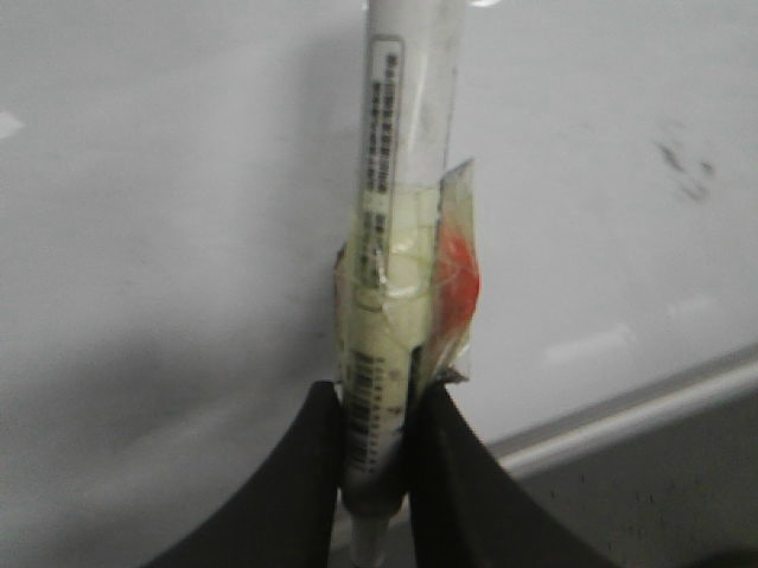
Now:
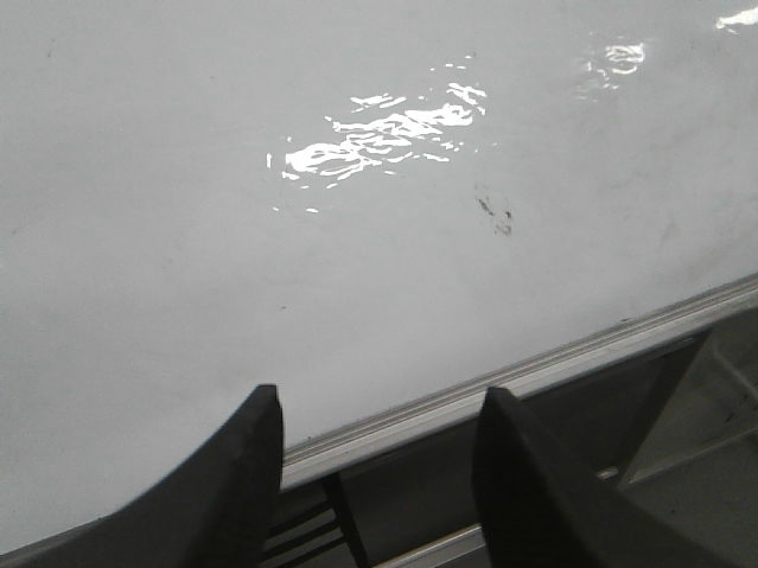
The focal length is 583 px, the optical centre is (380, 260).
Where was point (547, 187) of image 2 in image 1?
out of view
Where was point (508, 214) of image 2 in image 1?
[706, 166]
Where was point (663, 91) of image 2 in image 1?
out of view
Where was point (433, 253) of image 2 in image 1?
[574, 235]
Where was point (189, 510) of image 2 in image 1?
on the gripper
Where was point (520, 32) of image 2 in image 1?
out of view
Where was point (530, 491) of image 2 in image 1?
on the gripper
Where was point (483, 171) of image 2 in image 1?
[675, 96]
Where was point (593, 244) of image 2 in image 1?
out of view
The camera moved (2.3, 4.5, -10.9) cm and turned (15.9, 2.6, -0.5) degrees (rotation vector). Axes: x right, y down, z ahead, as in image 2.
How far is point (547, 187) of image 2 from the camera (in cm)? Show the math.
In image 1: out of view, so can't triangulate
Depth by eye ≈ 28.3 cm
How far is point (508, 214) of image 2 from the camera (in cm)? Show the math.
In image 1: (706, 166)
Lens distortion: small
With the camera's turn undone = (706, 166) rotated by (-15.9, -2.6, 0.5) degrees = (671, 332)
Shift in x = 671 − 508 = 163 px
Pixels from centre = 671 − 380 = 291 px
Depth = (focal length × move right − pixels from centre × move ahead) / shift = (583 × 2.3 − 291 × (-10.9)) / 163 = (1340.9 − (-3171.9)) / 163 = 4512.8 / 163 = 27.7 cm
